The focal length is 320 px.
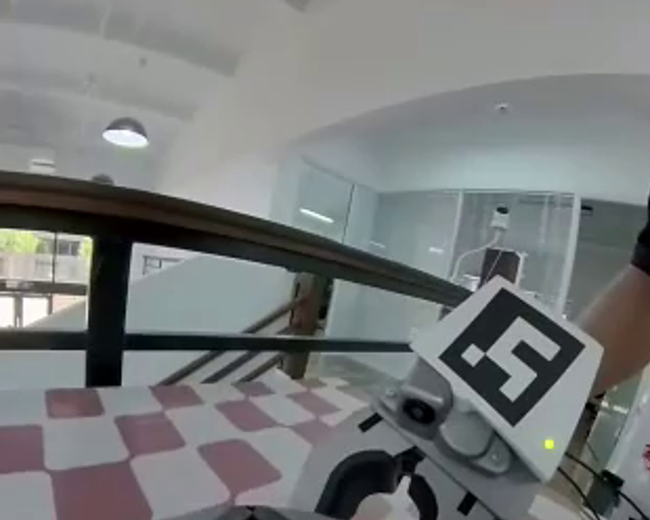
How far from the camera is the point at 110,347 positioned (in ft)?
1.34

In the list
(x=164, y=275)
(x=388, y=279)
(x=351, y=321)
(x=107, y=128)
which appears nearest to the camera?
(x=388, y=279)

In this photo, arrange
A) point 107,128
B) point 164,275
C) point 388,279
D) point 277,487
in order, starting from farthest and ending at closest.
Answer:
1. point 107,128
2. point 164,275
3. point 388,279
4. point 277,487

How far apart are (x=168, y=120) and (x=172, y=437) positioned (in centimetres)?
637.4

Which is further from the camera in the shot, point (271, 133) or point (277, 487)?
point (271, 133)

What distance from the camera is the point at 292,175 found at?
3.91m

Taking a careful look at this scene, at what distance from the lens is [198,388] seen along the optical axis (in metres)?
0.44

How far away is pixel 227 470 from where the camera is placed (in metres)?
0.26

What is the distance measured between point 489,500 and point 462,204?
4.42m

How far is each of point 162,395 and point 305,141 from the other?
318.2 centimetres

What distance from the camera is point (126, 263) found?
43.7 centimetres

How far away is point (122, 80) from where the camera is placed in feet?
14.02

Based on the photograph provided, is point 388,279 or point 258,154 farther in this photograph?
point 258,154

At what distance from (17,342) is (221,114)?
4.89 meters

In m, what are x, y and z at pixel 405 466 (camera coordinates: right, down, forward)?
(0.056, 0.121, 0.168)

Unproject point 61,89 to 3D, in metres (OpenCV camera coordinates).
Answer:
(-3.923, -3.111, 4.033)

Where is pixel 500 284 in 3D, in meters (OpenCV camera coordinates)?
(0.104, 0.010, 0.186)

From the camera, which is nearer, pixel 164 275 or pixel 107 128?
pixel 164 275

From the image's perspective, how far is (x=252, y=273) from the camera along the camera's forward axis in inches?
96.31

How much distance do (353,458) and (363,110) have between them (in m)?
2.71

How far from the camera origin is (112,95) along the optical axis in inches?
178.75

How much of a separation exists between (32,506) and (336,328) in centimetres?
484.0

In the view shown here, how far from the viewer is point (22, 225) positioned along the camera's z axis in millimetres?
340
